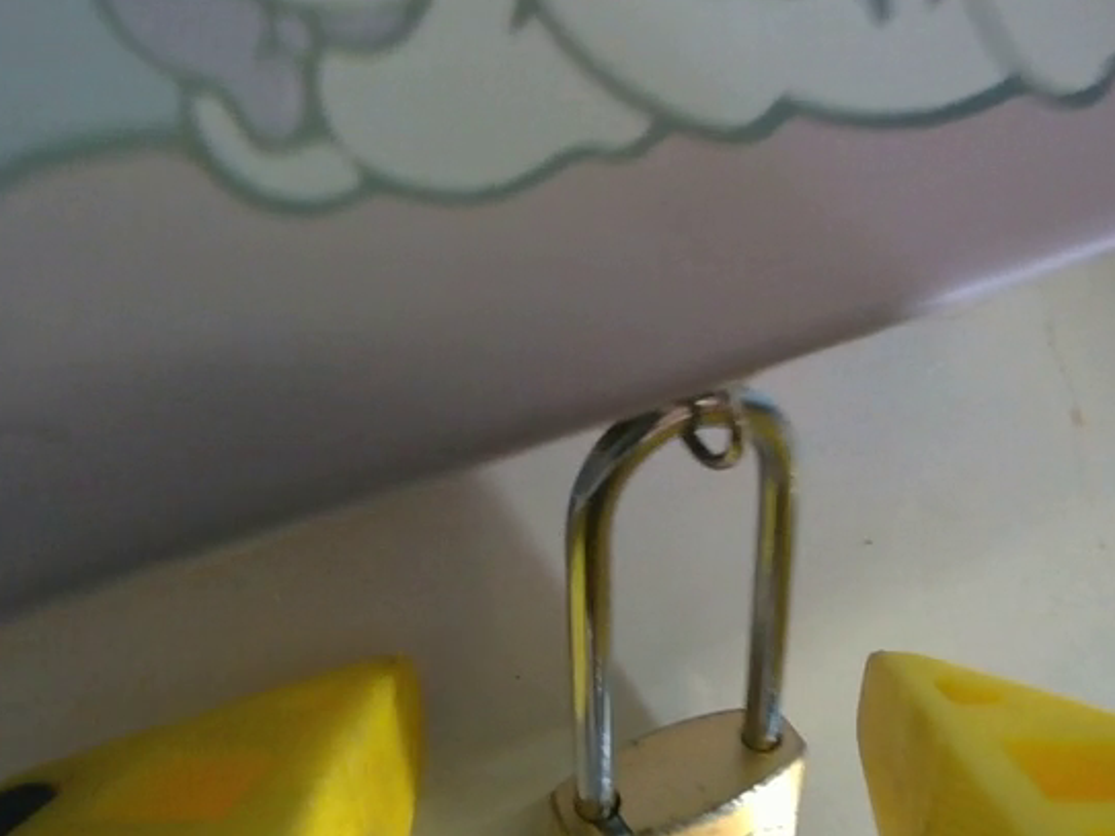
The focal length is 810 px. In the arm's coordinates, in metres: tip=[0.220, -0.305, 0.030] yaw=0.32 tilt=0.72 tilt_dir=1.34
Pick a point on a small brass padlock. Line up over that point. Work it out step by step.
Small brass padlock: at (688, 822)
Where the gripper would land: (594, 674)
Gap right in the picture ≈ 0.002 m
Gap up in the picture ≈ -0.012 m
Picture right, in the arm's axes = (cos(yaw), sin(yaw)) = (cos(0.32), sin(0.32)) = (0.949, 0.315)
Picture up, in the arm's axes = (-sin(yaw), cos(yaw)) = (-0.315, 0.949)
Move = gap right × picture right + gap up × picture up = 0.002 × (0.949, 0.315) + (-0.012) × (-0.315, 0.949) = (0.006, -0.011) m
New position = tip + move = (0.220, -0.305) + (0.006, -0.011) = (0.226, -0.316) m
Length of the move = √(0.006² + (-0.011)²) = 0.013 m
Lined up before the move (within 0.02 m)? 0.013 < 0.02, so yes
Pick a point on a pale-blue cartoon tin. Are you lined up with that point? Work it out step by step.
Pale-blue cartoon tin: at (586, 212)
Where the gripper would land: (594, 674)
Gap right in the picture ≈ -0.029 m
Gap up in the picture ≈ 0.034 m
Picture right, in the arm's axes = (cos(yaw), sin(yaw)) = (cos(0.32), sin(0.32)) = (0.949, 0.315)
Picture up, in the arm's axes = (-sin(yaw), cos(yaw)) = (-0.315, 0.949)
Move = gap right × picture right + gap up × picture up = -0.029 × (0.949, 0.315) + 0.034 × (-0.315, 0.949) = (-0.038, 0.023) m
New position = tip + move = (0.220, -0.305) + (-0.038, 0.023) = (0.182, -0.282) m
Length of the move = √((-0.038)² + 0.023²) = 0.044 m
Lined up (within 0.02 m)? 0.044 ≥ 0.02, so no
